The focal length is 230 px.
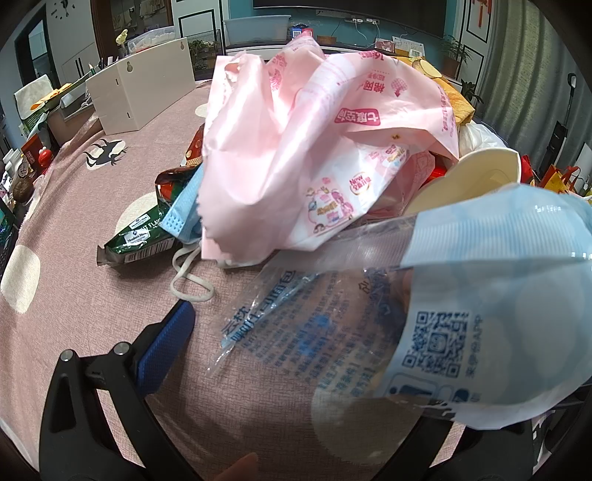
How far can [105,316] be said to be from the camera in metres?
0.103

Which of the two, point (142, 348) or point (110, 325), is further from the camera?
point (110, 325)

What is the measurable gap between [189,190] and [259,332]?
77mm

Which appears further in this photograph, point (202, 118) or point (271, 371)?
point (202, 118)

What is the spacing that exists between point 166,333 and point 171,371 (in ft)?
0.105

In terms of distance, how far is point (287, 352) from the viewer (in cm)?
9.9

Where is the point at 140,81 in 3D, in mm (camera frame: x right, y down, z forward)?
(-212, -224, 216)

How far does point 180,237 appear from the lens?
0.329 feet

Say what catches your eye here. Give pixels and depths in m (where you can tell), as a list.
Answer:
- clear blue-printed bag (426,326)
- green packet (137,241): 0.096 m
- mask (185,215): 0.099 m
- pink bag (315,148)

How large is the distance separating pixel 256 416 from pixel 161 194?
0.127 metres

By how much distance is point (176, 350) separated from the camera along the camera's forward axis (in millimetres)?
84

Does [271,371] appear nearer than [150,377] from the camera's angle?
No

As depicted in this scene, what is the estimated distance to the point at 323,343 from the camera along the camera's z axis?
99 millimetres

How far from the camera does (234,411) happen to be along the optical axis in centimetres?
8.1

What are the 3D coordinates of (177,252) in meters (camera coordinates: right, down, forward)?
(-0.065, 0.009, 0.124)

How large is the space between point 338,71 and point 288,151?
0.038m

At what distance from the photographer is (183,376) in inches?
3.53

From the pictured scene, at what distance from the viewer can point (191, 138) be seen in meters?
0.218
